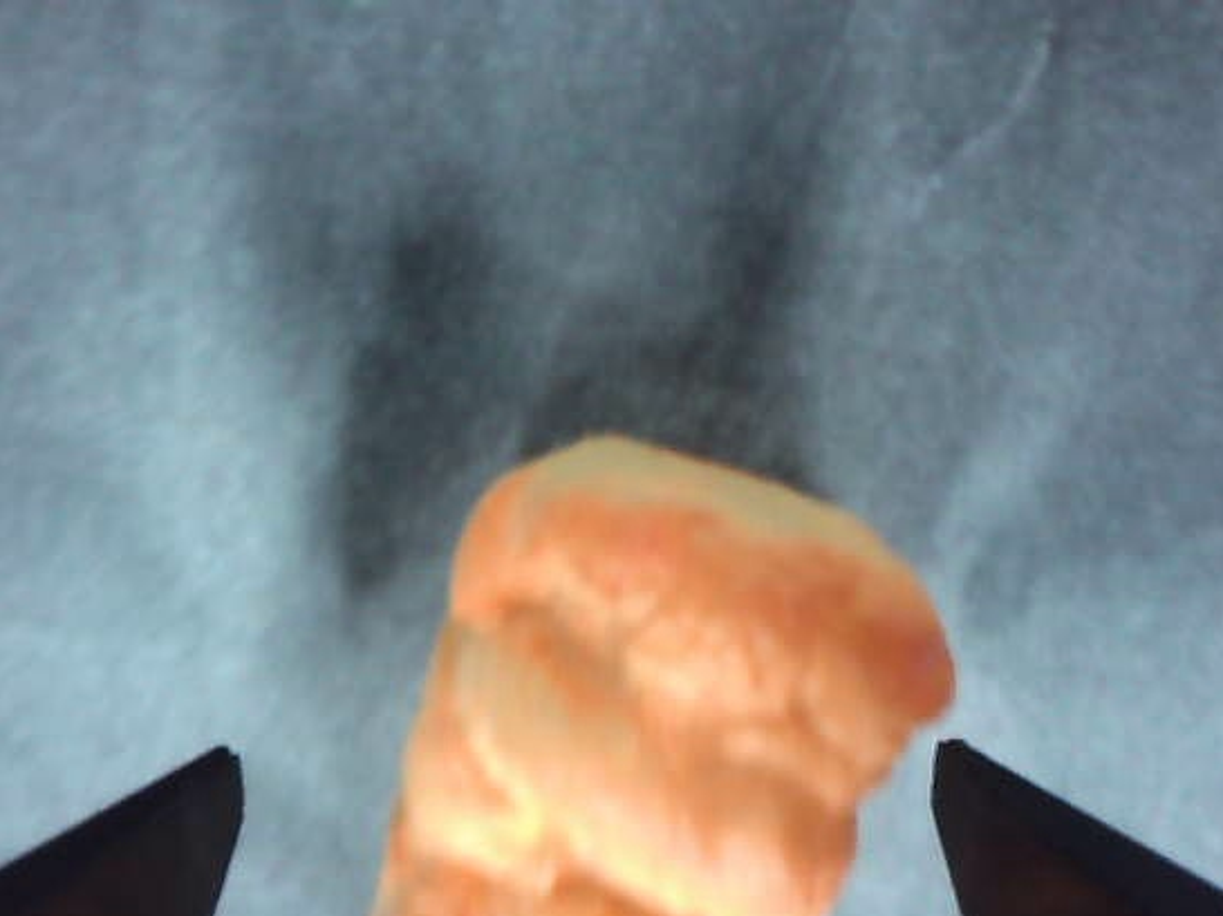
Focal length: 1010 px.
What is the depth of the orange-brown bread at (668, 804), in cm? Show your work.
Real size ≈ 5.2 cm
Edges: (408, 739), (853, 851)
Apparent size = √((853 − 408)² + (851 − 739)²) = 459 px
Distance from the camera = focal length × real size / apparent size = 1010 × 5.2 / 459 = 11.4 cm
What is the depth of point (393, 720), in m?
0.150
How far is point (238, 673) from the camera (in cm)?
14.8
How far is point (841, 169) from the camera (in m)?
0.122
